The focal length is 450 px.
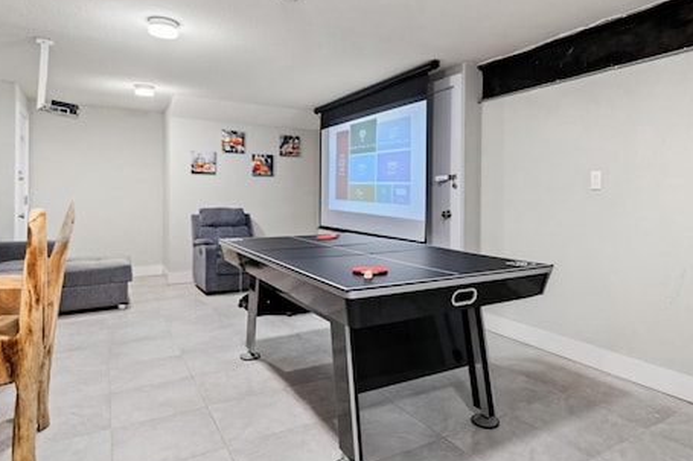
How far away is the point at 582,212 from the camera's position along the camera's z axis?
3.28 metres

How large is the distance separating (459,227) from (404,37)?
1.75 m

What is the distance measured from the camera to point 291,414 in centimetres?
255

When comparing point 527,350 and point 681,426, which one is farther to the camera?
point 527,350

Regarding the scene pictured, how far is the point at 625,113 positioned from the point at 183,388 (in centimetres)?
339

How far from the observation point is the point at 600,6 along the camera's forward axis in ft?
8.98

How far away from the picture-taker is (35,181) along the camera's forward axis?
6.07 meters

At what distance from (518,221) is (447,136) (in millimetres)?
1073

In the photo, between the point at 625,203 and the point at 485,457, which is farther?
the point at 625,203

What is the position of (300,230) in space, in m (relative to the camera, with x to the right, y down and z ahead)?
(-0.72, -0.02, 7.32)

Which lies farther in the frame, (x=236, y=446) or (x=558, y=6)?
(x=558, y=6)

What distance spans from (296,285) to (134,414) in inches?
46.7

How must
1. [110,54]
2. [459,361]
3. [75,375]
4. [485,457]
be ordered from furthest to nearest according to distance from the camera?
[110,54] > [75,375] > [459,361] > [485,457]

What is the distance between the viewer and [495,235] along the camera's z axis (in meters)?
4.04

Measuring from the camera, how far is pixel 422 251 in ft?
9.65

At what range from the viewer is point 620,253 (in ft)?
10.0

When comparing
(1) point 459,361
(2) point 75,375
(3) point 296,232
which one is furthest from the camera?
(3) point 296,232

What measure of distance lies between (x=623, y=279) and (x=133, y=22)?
385cm

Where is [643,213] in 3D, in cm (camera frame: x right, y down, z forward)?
(196, -11, 290)

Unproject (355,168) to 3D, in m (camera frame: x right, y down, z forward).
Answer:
(0.12, -0.78, 5.51)

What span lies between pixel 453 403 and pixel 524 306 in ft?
4.79

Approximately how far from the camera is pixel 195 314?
464 cm

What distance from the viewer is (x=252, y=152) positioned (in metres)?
6.76
